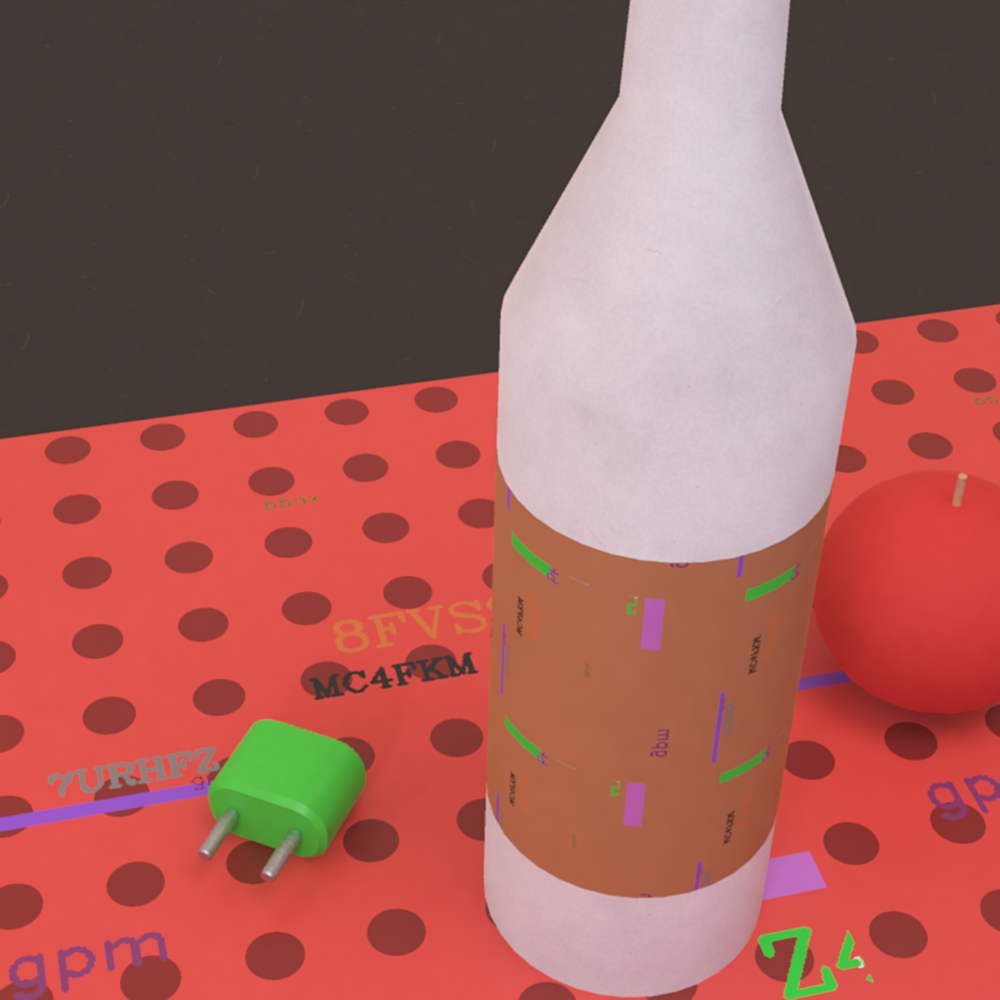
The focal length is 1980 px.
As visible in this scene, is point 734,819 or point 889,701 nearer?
point 734,819

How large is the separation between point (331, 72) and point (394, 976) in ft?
8.008

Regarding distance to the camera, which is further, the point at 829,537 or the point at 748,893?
the point at 829,537

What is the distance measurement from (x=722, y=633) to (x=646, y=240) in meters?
0.095

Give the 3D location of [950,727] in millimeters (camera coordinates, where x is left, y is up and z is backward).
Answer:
(-134, -68, -592)

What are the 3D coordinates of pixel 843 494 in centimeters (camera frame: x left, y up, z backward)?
(-11.7, 0.2, -67.6)

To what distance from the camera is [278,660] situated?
1.991 feet

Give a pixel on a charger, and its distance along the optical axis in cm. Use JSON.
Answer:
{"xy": [284, 792], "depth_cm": 53.6}

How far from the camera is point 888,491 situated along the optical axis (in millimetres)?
578

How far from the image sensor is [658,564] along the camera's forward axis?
41.9cm

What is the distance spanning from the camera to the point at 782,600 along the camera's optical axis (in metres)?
0.439

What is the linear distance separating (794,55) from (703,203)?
2627mm

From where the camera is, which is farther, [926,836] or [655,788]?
[926,836]

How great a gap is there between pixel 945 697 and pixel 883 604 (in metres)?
0.034

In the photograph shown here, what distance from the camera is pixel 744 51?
14.55 inches

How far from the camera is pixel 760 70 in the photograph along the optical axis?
1.227 ft

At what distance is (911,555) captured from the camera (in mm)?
557

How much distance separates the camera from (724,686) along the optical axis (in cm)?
44.6
